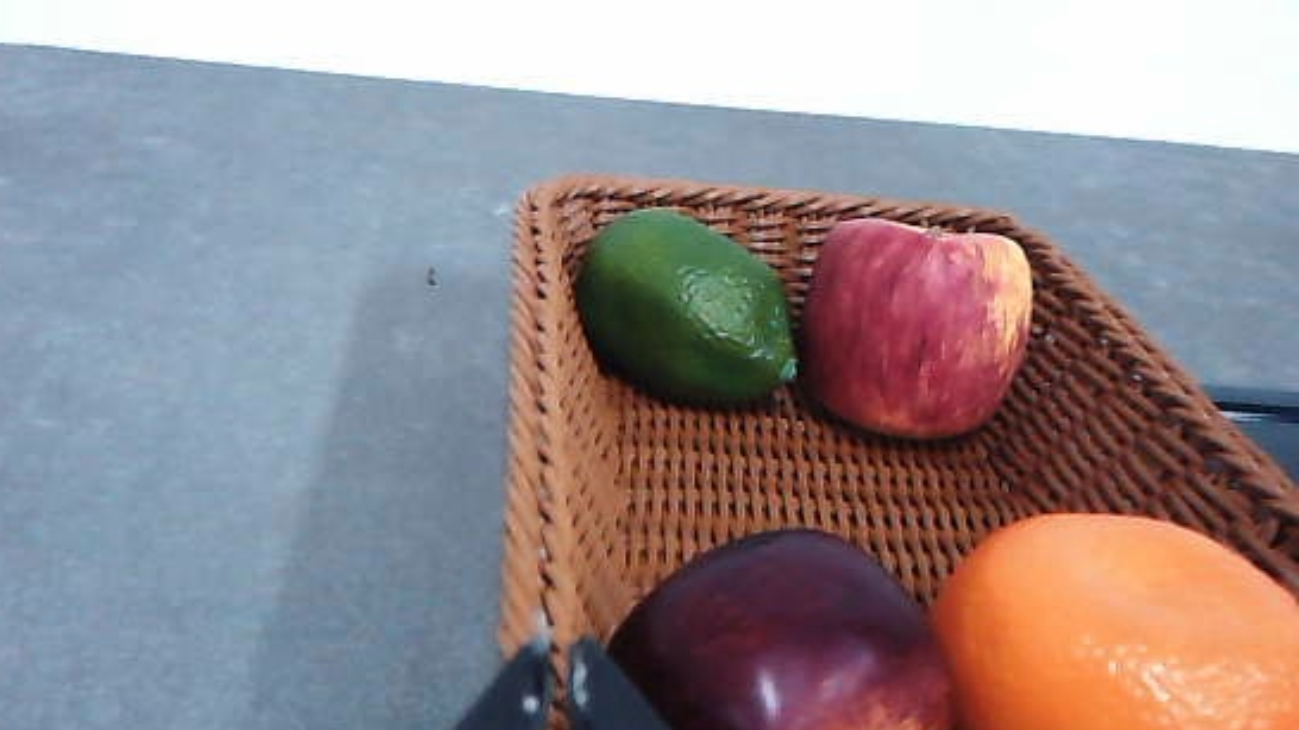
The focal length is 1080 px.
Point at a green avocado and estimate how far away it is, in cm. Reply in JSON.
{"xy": [683, 310], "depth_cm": 34.8}
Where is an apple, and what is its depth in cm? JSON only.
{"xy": [914, 315], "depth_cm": 33.0}
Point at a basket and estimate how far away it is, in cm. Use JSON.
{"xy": [624, 481], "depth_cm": 33.4}
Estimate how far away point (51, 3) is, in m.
0.659
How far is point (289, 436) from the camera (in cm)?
35.9
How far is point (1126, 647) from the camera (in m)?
0.210
